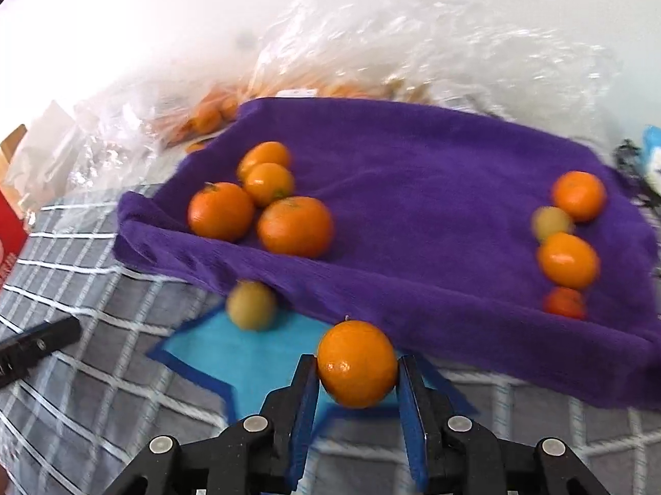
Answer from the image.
Question: To decrease the gap between the orange fruit located at x=355, y=355 and the yellow-green fruit located at x=250, y=304 by moving only the orange fruit located at x=355, y=355, do I sweep it right or left in the image?
Answer: left

Question: If you were aiming the camera, would you swing it right or left to put the towel located at x=432, y=195 dead centre?
Answer: right

Question: Always grabbing the rightmost remaining item in view, which of the yellow-green fruit located at x=250, y=304 or the orange fruit located at x=355, y=355 gets picked second?
Answer: the yellow-green fruit

